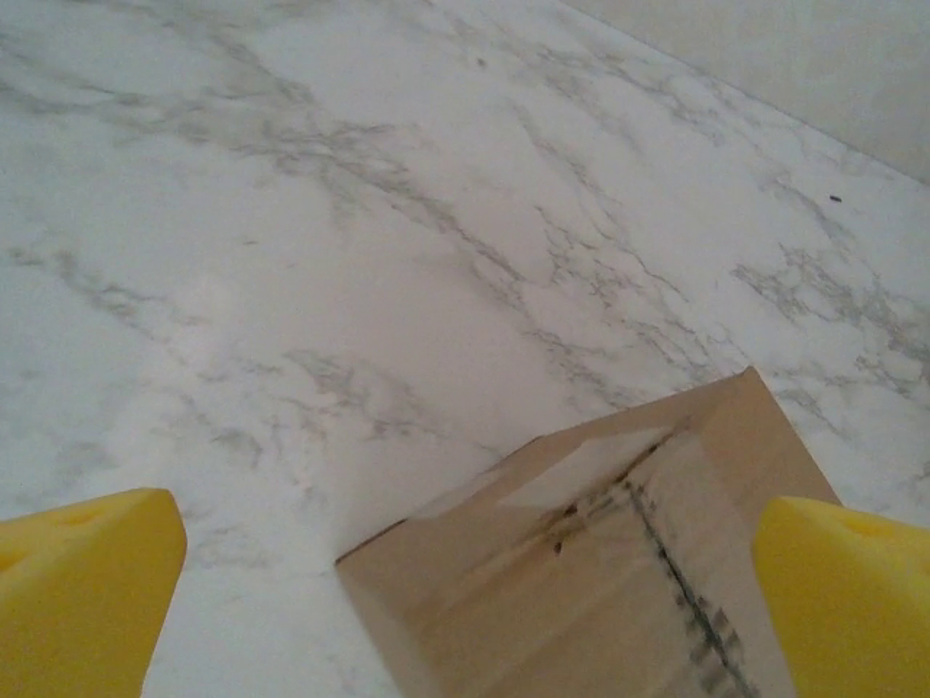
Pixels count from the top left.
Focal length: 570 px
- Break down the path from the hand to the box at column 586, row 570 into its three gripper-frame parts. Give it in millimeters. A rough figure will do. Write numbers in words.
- twenty-nine millimetres to the right, forty-six millimetres down and twenty-eight millimetres forward
